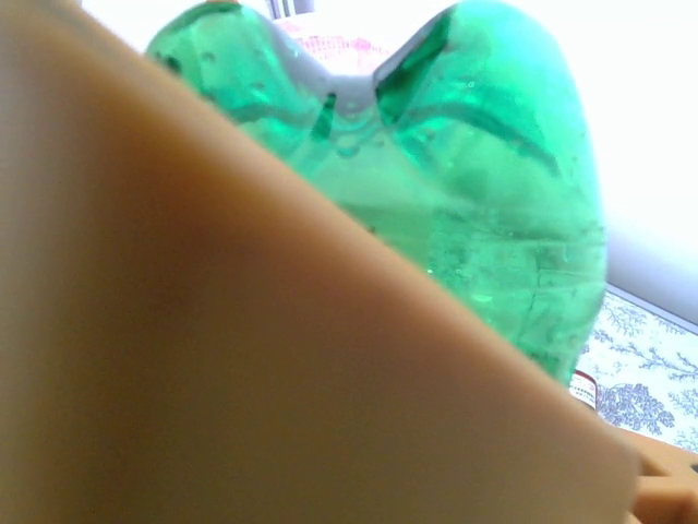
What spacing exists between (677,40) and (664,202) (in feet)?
0.538

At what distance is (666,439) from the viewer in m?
0.387

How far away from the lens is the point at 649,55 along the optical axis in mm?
410

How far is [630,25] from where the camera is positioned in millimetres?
409

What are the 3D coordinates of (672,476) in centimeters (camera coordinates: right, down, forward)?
(4.6, 3.1, 6.1)

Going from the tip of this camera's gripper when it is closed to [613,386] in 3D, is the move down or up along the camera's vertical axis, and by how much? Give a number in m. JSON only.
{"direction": "down", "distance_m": 0.092}

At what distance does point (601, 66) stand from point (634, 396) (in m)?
0.339

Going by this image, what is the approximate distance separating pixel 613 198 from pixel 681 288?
0.132m

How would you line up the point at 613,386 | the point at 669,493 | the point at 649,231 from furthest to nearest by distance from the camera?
the point at 649,231
the point at 613,386
the point at 669,493

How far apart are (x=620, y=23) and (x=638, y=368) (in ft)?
1.131

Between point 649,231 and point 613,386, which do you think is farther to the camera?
point 649,231

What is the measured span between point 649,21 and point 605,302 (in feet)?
0.963

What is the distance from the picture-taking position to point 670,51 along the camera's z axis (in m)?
0.397

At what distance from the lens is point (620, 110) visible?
454 millimetres

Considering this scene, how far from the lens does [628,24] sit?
410mm

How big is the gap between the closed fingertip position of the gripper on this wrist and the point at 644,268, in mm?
561

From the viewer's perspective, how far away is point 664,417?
40.0cm

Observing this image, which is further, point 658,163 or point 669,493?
point 658,163

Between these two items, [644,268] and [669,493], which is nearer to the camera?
[669,493]

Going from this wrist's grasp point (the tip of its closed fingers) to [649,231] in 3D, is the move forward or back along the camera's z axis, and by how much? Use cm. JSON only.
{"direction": "forward", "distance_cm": 40.2}

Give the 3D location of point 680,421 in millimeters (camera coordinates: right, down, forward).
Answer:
(307, 150, 396)

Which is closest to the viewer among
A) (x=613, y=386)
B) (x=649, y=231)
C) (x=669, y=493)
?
(x=669, y=493)

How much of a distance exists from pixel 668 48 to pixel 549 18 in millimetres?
122

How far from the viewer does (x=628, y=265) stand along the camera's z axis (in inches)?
21.13

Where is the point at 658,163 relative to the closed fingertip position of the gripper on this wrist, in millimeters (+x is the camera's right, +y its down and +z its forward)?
(327, -138, 358)

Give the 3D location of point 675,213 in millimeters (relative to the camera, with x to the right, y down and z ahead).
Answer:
(355, -52, 464)

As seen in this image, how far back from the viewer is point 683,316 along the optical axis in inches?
20.35
